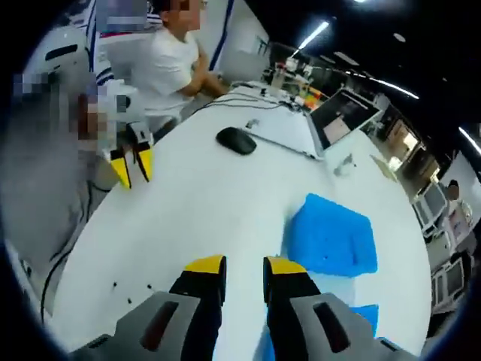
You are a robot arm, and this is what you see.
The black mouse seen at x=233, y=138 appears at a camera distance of 354 millimeters.
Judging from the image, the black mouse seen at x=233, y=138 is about 96 millimeters long.
